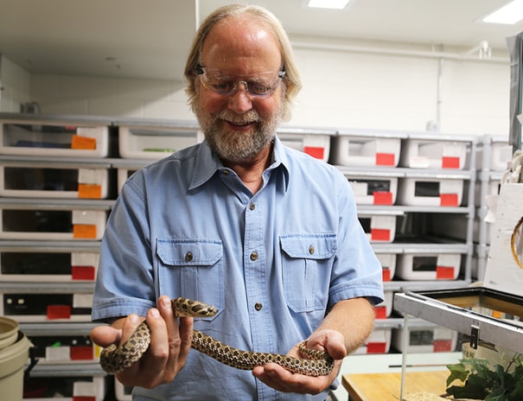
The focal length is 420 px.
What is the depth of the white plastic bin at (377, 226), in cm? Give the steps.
Endpoints: (359, 221), (396, 221)
True size ~ 29.5 cm
Size in the image = 396 - 359 = 37 px
Depth = focal length * true size / size in the image = 420 * 29.5 / 37 = 334.9 cm
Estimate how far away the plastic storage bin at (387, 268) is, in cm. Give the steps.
Endpoints: (386, 252), (386, 281)
True size ~ 23.6 cm
Size in the image = 281 - 252 = 29 px
Depth = focal length * true size / size in the image = 420 * 23.6 / 29 = 341.8 cm
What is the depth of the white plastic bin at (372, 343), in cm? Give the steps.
Endpoints: (356, 350), (389, 349)
True size ~ 26.8 cm
Size in the image = sqrt((389 - 356)**2 + (350 - 349)**2) = 33 px
Depth = focal length * true size / size in the image = 420 * 26.8 / 33 = 341.1 cm
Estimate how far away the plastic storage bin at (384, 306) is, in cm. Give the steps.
Endpoints: (385, 291), (384, 319)
True size ~ 22.7 cm
Size in the image = sqrt((385 - 384)**2 + (319 - 291)**2) = 28 px
Depth = focal length * true size / size in the image = 420 * 22.7 / 28 = 340.5 cm
